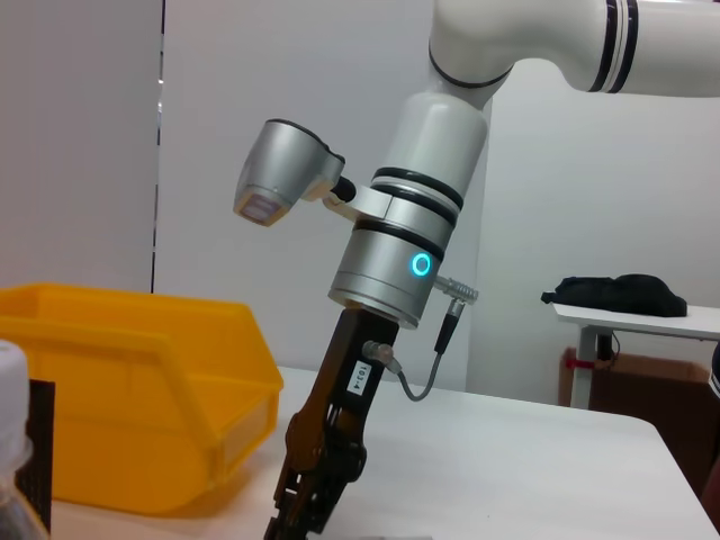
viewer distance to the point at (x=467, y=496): 0.525 m
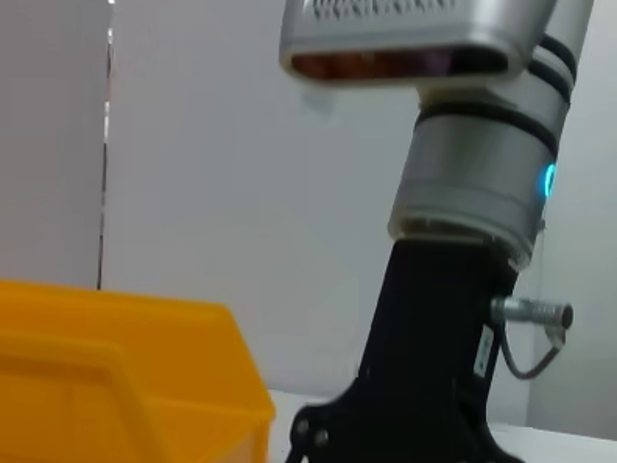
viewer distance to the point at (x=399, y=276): 0.391 m
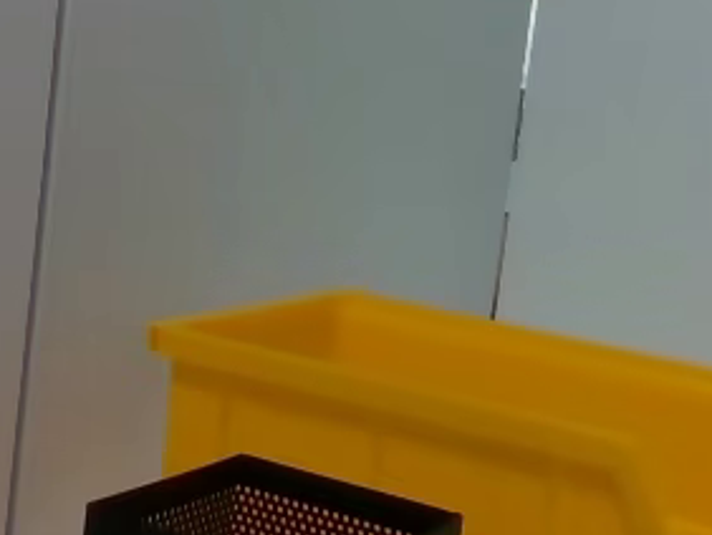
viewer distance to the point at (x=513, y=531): 0.499 m
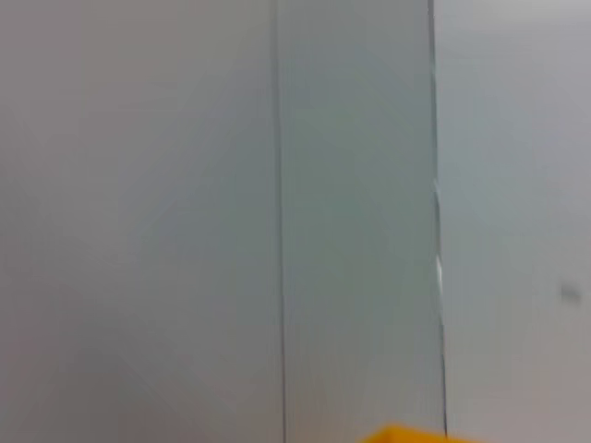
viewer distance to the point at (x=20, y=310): 0.426 m
